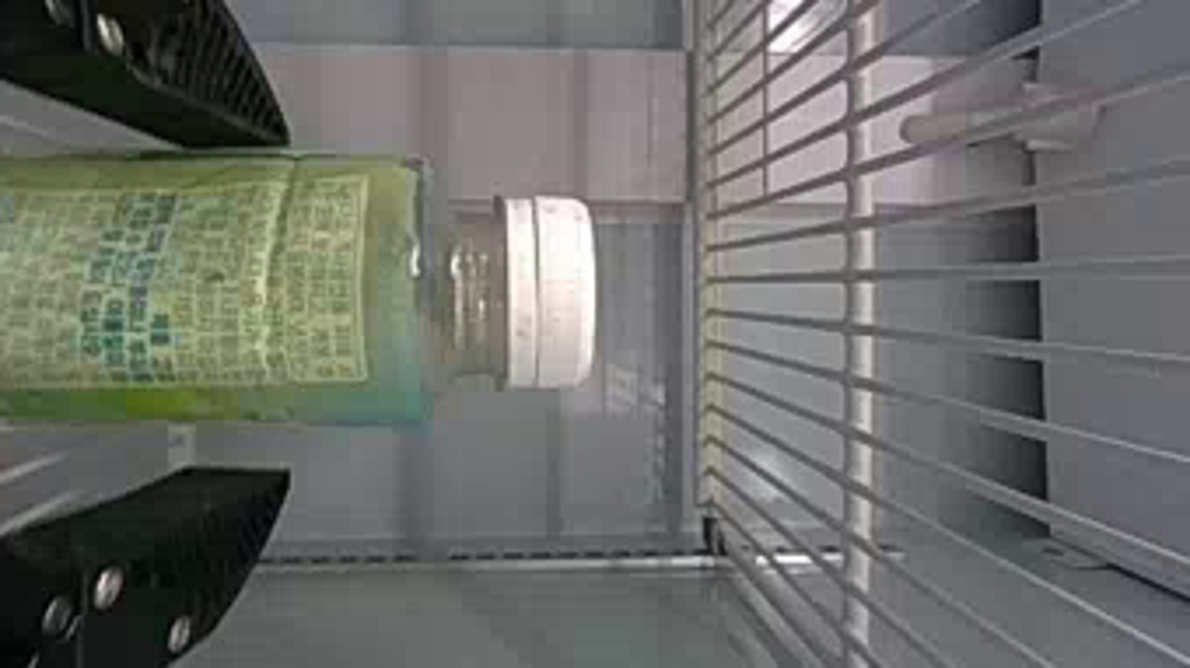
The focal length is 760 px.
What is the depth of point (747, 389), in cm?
34.4
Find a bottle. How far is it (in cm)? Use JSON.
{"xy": [225, 285], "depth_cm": 13.4}
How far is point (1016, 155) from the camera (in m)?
0.425
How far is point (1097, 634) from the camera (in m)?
0.313
